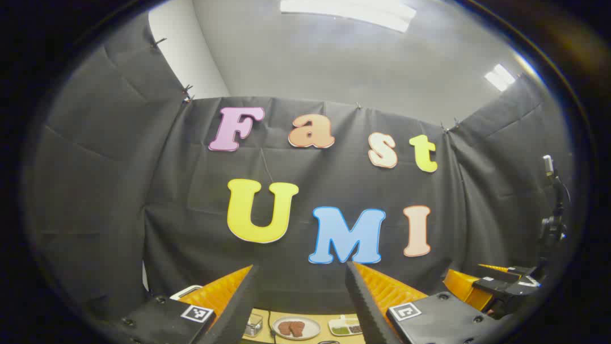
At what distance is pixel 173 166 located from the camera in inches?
34.34

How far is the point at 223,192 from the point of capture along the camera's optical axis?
847mm

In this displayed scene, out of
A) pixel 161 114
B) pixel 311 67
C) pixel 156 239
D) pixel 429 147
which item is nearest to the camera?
pixel 156 239

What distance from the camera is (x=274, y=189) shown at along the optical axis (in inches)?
34.39

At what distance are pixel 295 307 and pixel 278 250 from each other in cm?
35.8

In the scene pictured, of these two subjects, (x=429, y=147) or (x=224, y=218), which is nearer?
(x=224, y=218)

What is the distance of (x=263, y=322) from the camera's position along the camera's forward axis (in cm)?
53.2

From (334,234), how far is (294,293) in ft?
1.277

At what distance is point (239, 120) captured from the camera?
1108mm

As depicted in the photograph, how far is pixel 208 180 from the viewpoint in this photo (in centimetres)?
87.2

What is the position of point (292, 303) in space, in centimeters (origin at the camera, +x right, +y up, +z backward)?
(-5.8, -71.0, -65.3)

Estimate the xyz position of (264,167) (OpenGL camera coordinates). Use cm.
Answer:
(-21.4, 3.1, -93.7)

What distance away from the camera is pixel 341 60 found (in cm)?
195.3

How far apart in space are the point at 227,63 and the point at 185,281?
301.8cm

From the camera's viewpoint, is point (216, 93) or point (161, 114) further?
point (216, 93)

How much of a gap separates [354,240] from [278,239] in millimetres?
361

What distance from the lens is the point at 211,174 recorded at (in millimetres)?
890

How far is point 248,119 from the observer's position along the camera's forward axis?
3.568ft

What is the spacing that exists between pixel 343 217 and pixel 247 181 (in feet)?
1.701

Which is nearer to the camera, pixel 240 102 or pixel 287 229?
pixel 287 229

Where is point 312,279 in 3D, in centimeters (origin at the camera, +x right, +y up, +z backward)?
(3.6, -56.0, -70.6)

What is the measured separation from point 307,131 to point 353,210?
0.578 metres

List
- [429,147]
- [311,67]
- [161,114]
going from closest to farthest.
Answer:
1. [161,114]
2. [429,147]
3. [311,67]
